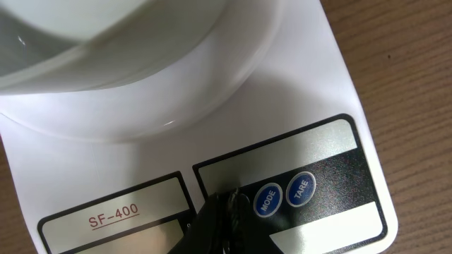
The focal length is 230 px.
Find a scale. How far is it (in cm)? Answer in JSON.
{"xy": [111, 195], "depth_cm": 9.7}
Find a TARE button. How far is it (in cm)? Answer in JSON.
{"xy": [300, 190], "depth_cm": 9.4}
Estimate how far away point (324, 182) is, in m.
0.094
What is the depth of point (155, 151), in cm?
9.6
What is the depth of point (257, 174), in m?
0.095
